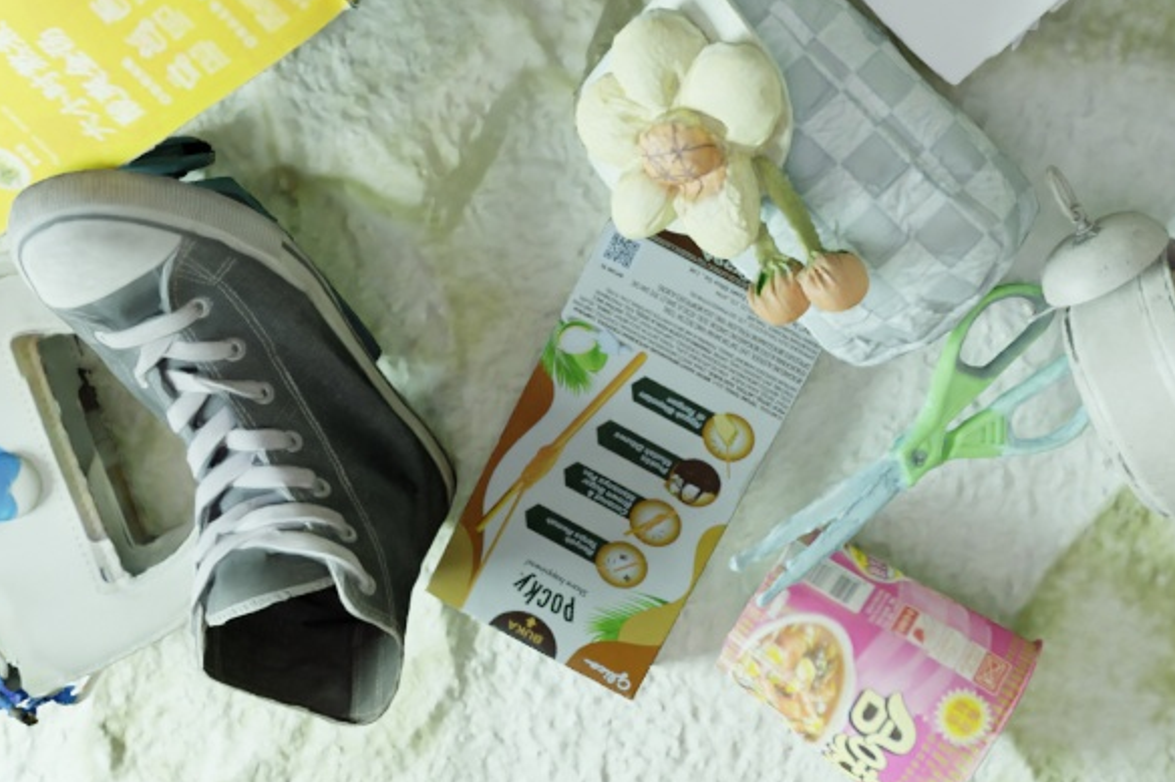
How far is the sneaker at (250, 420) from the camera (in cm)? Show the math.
Edges: (121, 168), (380, 717)
Real size across the view ~ 23.2 cm
Size in pixels = sqrt((380 - 121)**2 + (717 - 168)**2) = 607 px
Focal length ~ 1850 px
Depth = focal length * real size / size in pixels = 1850 * 23.2 / 607 = 70.7 cm
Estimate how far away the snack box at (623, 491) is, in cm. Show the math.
Edges: (727, 266), (522, 644)
Real size across the view ~ 18.1 cm
Size in pixels = sqrt((727 - 522)**2 + (644 - 266)**2) = 430 px
Depth = focal length * real size / size in pixels = 1850 * 18.1 / 430 = 77.9 cm
